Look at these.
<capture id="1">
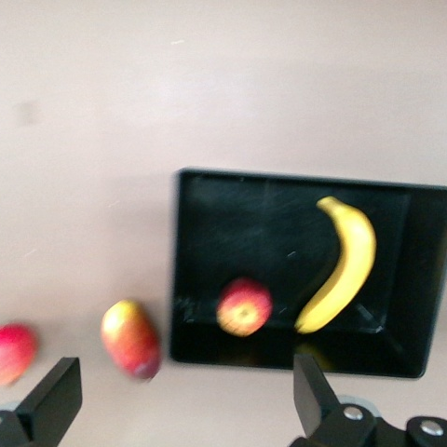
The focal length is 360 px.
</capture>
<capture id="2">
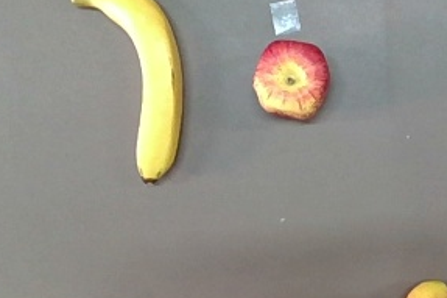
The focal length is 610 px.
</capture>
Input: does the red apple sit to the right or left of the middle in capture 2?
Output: right
